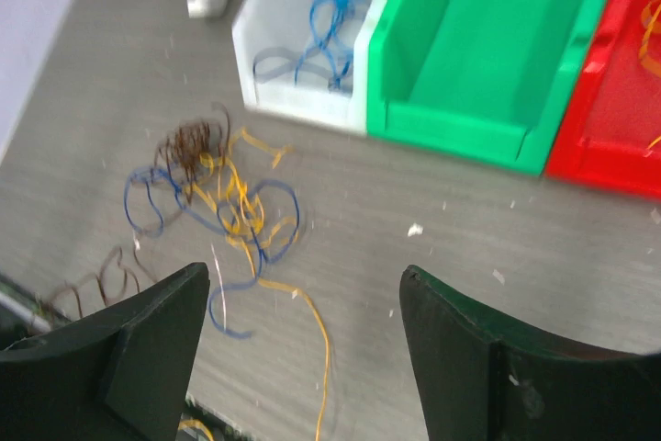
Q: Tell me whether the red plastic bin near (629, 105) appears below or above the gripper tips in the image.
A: The red plastic bin near (629, 105) appears above the gripper tips in the image.
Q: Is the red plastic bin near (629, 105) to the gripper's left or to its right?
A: The answer is right.
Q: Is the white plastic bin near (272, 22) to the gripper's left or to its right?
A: The answer is left.
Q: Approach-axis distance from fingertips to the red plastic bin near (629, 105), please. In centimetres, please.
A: Approx. 13.9 centimetres.
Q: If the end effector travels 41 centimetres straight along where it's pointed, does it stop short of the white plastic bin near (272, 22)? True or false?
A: False
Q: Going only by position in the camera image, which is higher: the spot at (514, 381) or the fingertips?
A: In the camera image, the fingertips appear higher than the spot at (514, 381).
